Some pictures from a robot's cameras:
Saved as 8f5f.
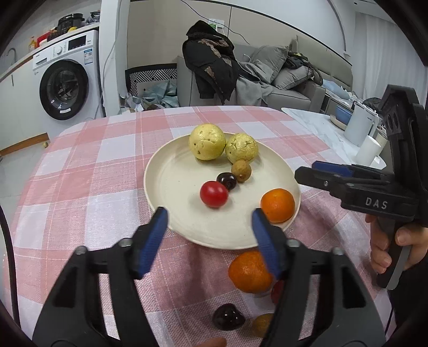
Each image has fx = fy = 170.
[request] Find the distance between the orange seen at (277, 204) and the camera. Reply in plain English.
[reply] The depth at the orange seen at (277, 204) is 15.8 centimetres.
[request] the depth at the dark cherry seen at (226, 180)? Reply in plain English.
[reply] The distance from the camera to the dark cherry seen at (226, 180) is 19.4 centimetres.
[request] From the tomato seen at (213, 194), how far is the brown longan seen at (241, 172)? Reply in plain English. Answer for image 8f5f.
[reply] The brown longan seen at (241, 172) lies at a distance from the tomato seen at (213, 194) of about 5.5 centimetres.
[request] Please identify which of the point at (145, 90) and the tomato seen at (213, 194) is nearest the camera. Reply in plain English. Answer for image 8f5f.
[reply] When the point at (145, 90) and the tomato seen at (213, 194) are compared by distance to the camera, the closer is the tomato seen at (213, 194).
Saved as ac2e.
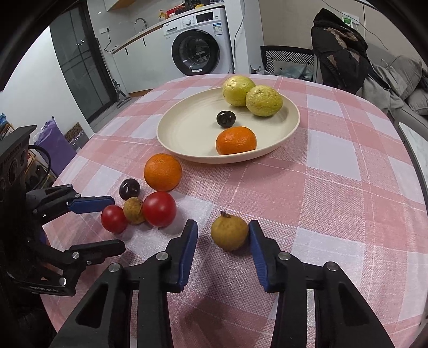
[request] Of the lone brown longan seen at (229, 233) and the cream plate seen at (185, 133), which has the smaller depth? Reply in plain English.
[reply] In the comparison between the lone brown longan seen at (229, 233) and the cream plate seen at (185, 133), the closer to the camera is the lone brown longan.
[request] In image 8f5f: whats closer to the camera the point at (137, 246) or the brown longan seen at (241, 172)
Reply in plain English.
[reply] Of the point at (137, 246) and the brown longan seen at (241, 172), the lower depth value goes to the point at (137, 246).
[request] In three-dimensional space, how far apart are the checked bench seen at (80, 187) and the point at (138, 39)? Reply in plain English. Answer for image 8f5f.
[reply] Measured in 3D, the distance from the checked bench seen at (80, 187) to the point at (138, 39) is 172.7 centimetres.
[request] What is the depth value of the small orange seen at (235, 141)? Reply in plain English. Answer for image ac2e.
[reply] As far as I can tell, the small orange seen at (235, 141) is 15.0 centimetres from the camera.
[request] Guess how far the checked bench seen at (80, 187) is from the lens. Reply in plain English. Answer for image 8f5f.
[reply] The checked bench seen at (80, 187) has a depth from the camera of 18.3 centimetres.
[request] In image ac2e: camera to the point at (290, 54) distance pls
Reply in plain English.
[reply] The distance between the lens and the point at (290, 54) is 115.3 centimetres.
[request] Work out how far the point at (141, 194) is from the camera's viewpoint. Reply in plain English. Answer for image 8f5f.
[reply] The point at (141, 194) lies at roughly 19.4 centimetres from the camera.
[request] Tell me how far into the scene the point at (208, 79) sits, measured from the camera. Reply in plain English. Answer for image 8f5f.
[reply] Along the camera's viewing axis, the point at (208, 79) is 85.4 centimetres out.
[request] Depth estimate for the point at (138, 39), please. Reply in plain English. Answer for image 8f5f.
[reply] The point at (138, 39) lies at roughly 116.2 centimetres from the camera.
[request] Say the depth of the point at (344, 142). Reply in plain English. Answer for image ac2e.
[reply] The depth of the point at (344, 142) is 17.6 centimetres.
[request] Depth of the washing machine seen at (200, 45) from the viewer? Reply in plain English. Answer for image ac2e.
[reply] Measured from the camera, the washing machine seen at (200, 45) is 115.0 centimetres away.
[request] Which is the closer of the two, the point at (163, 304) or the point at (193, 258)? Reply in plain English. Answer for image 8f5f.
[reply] Of the point at (163, 304) and the point at (193, 258), the shallower in depth is the point at (163, 304).
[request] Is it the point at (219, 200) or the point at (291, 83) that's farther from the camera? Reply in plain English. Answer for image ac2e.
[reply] Looking at the point at (219, 200) and the point at (291, 83), the one further back is the point at (291, 83).
